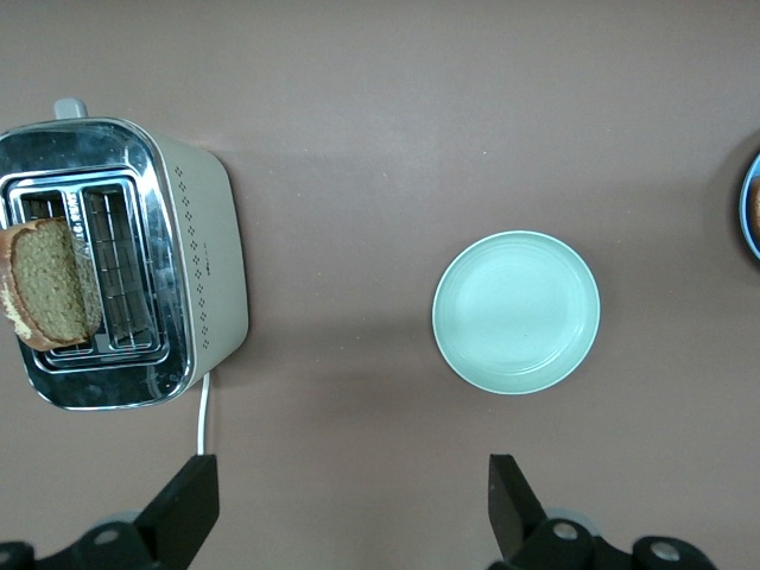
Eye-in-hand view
### Estimate the offset from the camera to the toaster in meters, expressed along x right, y down, z forward.
[-0.196, -0.075, 0.375]

### Express the location of the bread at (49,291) relative to the camera as a 3D vector in meters, with the axes being x right, y down, z forward.
[-0.268, 0.001, 0.366]

